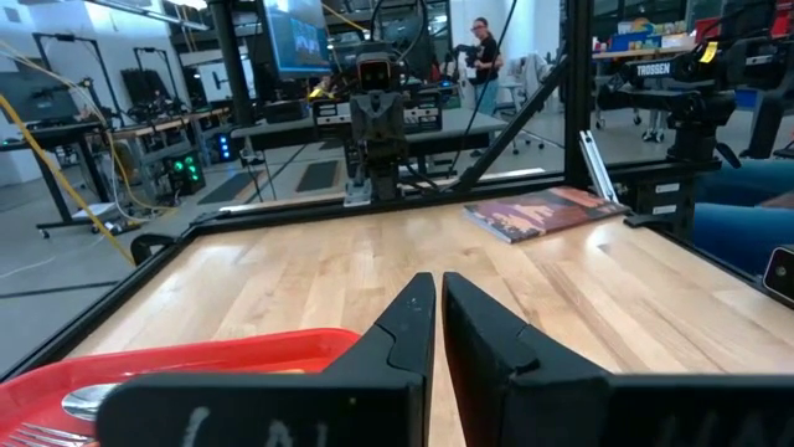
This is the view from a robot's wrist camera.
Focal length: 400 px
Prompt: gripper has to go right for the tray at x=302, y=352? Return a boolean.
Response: false

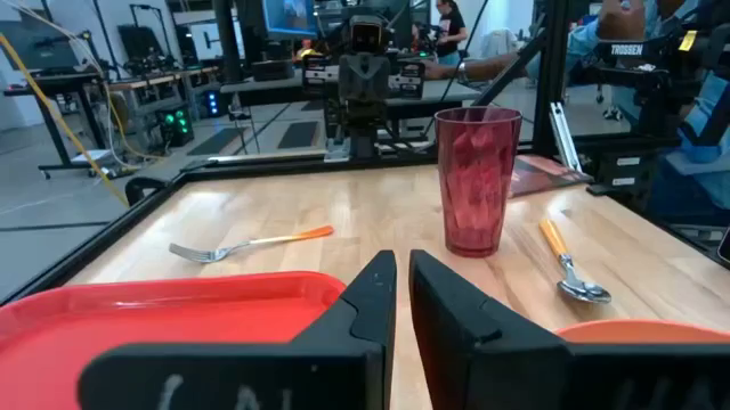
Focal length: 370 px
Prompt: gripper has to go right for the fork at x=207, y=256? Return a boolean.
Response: false

